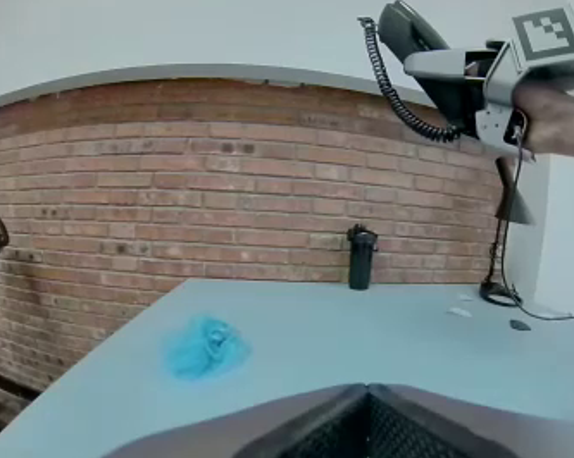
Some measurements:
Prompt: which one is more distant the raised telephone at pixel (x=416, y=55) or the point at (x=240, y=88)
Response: the point at (x=240, y=88)

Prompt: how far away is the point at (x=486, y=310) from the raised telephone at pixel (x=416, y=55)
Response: 71.0 cm

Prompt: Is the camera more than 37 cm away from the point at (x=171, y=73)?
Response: yes

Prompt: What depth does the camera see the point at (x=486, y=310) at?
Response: 58.3 cm

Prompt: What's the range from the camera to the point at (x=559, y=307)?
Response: 64.0 cm

